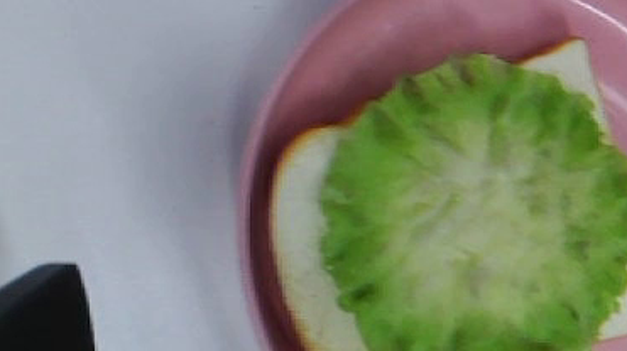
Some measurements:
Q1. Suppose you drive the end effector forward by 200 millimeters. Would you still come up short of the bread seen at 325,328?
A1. No

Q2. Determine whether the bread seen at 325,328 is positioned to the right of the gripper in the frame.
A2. No

